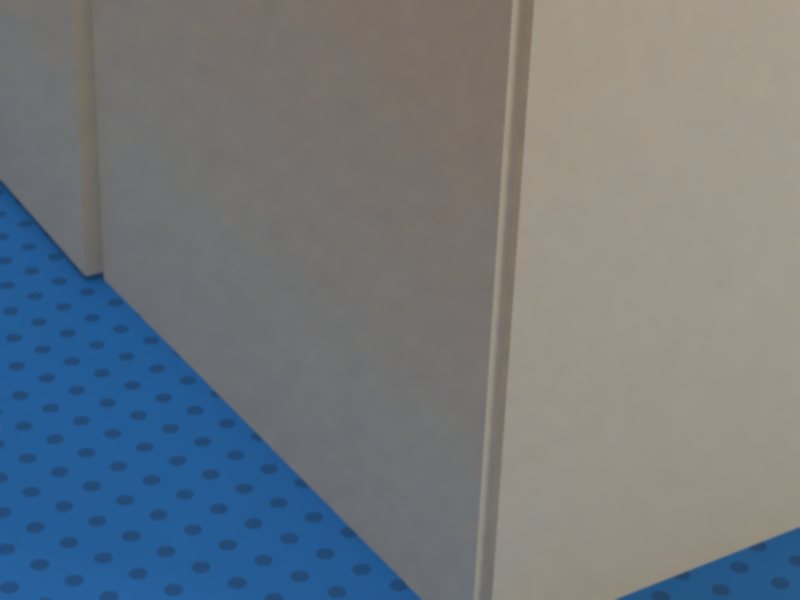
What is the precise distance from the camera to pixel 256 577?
0.786 m

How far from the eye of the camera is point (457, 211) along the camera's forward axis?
0.686 meters

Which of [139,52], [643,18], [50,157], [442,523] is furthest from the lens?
[50,157]

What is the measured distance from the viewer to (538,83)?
0.643m

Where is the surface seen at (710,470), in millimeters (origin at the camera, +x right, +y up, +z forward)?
(117, -64, 778)

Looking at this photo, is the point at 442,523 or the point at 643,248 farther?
the point at 442,523

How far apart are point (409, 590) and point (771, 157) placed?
212 millimetres

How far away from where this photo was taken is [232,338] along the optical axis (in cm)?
86.8

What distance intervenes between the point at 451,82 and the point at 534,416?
122mm

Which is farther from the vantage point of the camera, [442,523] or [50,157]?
[50,157]

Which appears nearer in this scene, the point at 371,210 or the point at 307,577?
the point at 371,210

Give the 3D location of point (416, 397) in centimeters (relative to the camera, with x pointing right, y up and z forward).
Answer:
(0.6, -3.5, 74.2)

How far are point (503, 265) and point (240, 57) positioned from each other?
0.174 m

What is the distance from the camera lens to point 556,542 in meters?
0.748

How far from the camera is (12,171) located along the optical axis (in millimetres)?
1036

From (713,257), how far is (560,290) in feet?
0.219

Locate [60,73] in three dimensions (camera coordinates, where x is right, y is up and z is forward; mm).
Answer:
(-154, 103, 939)

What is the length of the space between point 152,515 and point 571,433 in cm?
18.7

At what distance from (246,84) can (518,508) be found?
19.8 cm

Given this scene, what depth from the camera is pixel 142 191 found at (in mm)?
912

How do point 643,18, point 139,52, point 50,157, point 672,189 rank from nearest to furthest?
1. point 643,18
2. point 672,189
3. point 139,52
4. point 50,157

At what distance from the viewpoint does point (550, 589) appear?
758mm

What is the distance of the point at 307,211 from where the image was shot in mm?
779
